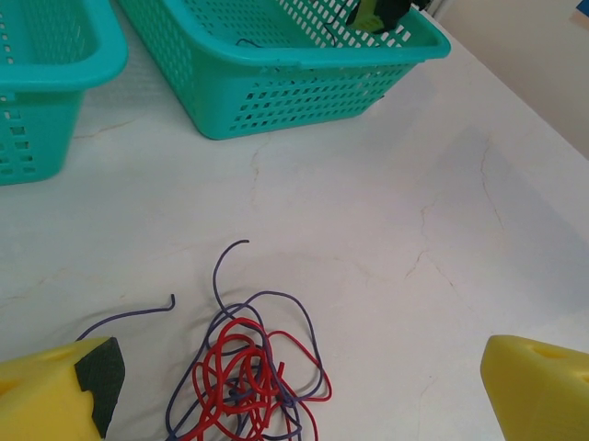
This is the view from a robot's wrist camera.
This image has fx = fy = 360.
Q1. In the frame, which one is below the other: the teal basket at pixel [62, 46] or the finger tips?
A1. the finger tips

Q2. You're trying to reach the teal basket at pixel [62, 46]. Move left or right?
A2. left

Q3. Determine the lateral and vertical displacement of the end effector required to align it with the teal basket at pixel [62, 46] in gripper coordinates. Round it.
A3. left: 0.15 m, up: 0.07 m

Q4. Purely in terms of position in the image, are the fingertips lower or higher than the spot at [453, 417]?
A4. higher

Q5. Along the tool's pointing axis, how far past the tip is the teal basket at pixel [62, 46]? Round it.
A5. approximately 0.18 m

